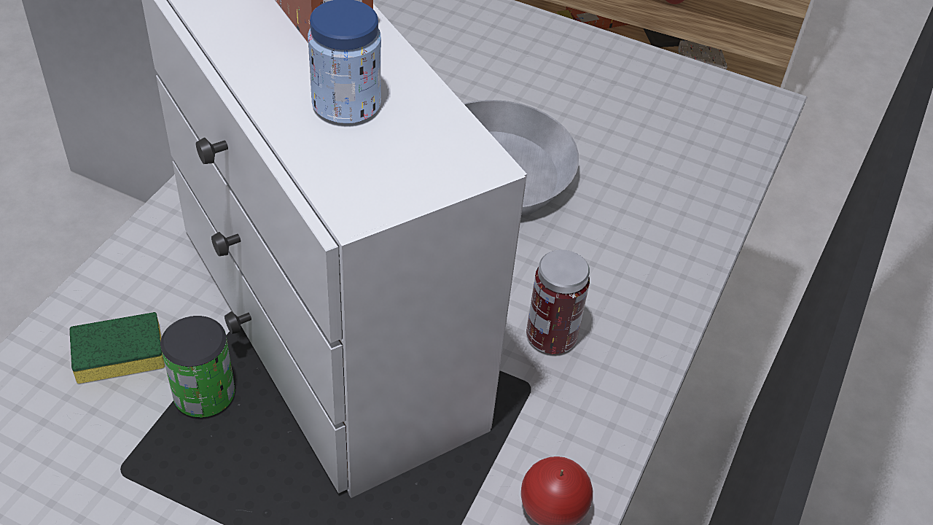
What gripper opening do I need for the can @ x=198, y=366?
0.07 metres
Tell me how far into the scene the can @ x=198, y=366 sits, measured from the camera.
1.21 metres
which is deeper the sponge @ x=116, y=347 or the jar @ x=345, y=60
the sponge
